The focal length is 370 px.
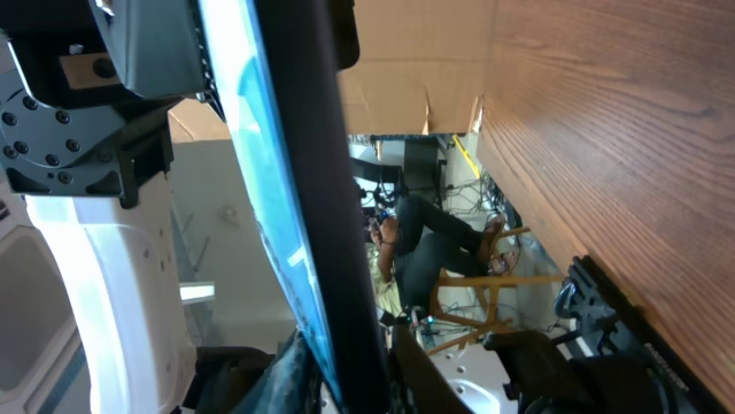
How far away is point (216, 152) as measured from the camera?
4.35 metres

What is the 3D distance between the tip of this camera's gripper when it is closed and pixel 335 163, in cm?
5.6

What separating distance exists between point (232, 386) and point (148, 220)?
0.17 m

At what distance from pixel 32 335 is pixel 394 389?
3729 millimetres

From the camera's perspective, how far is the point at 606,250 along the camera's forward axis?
417 millimetres

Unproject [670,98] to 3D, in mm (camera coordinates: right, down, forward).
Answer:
(269, -94, 325)

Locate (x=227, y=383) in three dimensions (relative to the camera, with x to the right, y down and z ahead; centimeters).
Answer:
(-11.9, 15.5, 32.3)

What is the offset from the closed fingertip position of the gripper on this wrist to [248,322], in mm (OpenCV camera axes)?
(-1510, 1499, 4761)

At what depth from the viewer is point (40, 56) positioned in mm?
108

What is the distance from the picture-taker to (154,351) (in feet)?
0.83

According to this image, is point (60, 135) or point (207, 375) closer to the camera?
point (60, 135)

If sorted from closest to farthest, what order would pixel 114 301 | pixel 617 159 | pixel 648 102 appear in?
pixel 114 301
pixel 648 102
pixel 617 159

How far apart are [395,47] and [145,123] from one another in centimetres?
65.1

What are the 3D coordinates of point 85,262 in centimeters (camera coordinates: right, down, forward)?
(-16.4, 3.4, 21.7)

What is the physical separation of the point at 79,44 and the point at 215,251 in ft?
16.25

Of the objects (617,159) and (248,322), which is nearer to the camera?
(617,159)

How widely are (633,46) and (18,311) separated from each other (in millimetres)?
3677

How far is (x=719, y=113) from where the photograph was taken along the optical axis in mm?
285

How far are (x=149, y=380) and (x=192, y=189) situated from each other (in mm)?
4669

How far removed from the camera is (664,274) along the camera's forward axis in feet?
1.12

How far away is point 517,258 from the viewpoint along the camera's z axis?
293.6 centimetres

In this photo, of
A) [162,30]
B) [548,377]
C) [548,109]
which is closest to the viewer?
[162,30]

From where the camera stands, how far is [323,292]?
6.2cm

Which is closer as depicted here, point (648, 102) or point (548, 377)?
point (548, 377)

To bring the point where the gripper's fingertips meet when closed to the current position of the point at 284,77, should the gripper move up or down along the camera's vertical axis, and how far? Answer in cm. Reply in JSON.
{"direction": "up", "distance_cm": 5.3}

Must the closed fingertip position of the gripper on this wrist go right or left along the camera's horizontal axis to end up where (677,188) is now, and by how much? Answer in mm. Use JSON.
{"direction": "right", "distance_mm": 274}

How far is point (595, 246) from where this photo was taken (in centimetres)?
43.7
